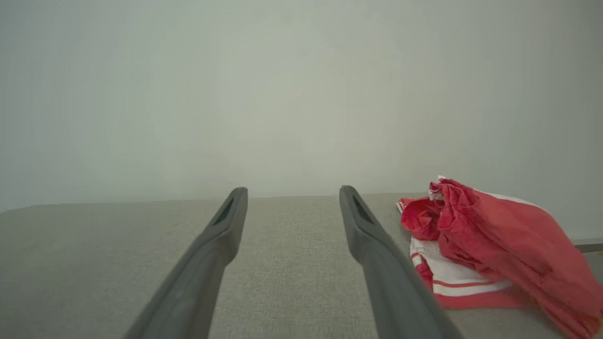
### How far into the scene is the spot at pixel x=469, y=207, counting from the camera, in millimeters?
Looks like 227 millimeters.

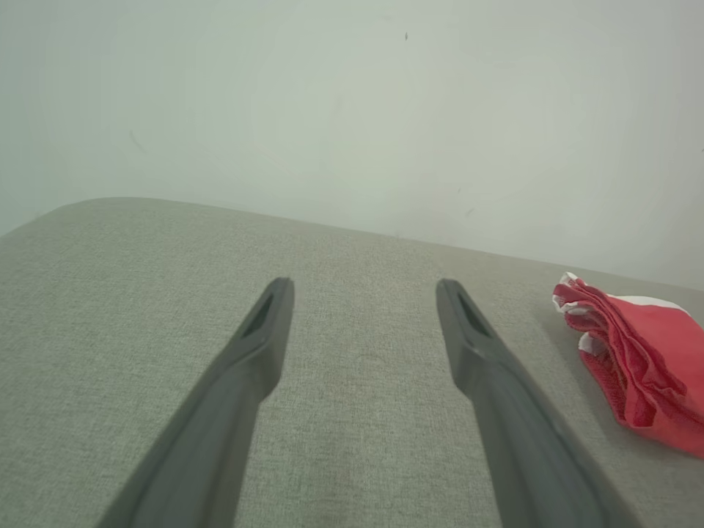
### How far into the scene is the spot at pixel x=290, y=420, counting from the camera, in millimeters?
Looks like 210 millimeters.

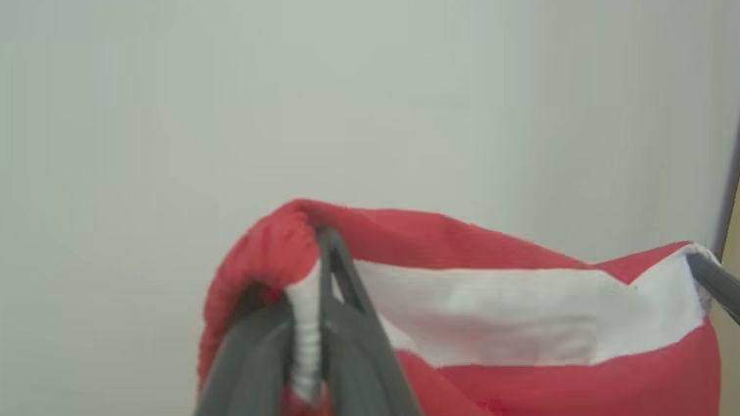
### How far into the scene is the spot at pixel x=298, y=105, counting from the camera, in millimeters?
Looks like 394 millimeters.

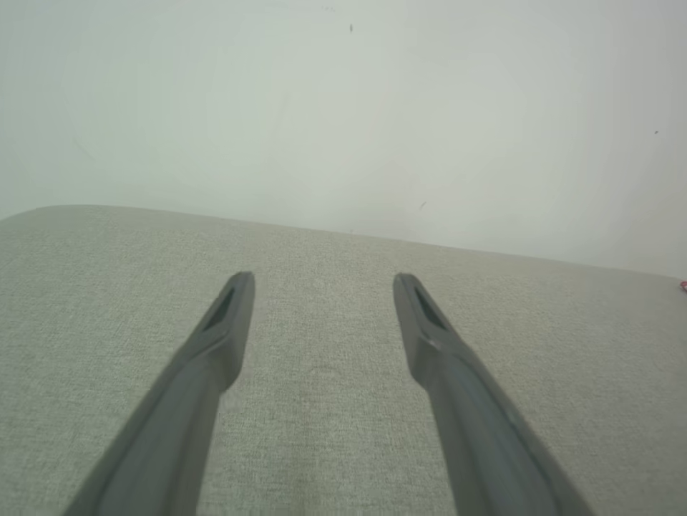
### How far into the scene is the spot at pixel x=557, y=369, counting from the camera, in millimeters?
Looks like 287 millimeters.

